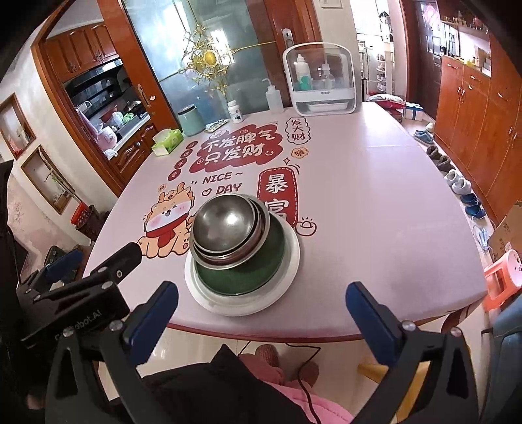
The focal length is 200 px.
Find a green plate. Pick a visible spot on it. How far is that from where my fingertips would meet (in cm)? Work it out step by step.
Where the fingertips would meet: pixel (263, 279), depth ≈ 12.9 cm
Green plate: pixel (243, 279), depth ≈ 30.0 cm
Forward = object depth - fingertip depth = 30.0 - 12.9 = 17.1 cm
Right of the fingertips ≈ -2.9 cm
Down from the fingertips ≈ 4.8 cm
Total distance = √(forward² + right² + down²) = √(17.1² + (-2.9)² + 4.8²) = 18.0 cm
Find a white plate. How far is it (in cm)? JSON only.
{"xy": [249, 304], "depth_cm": 30.3}
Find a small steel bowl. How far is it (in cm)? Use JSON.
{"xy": [225, 219], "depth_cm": 32.2}
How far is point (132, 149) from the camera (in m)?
1.482
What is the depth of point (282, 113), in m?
0.755
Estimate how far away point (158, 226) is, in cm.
50.7
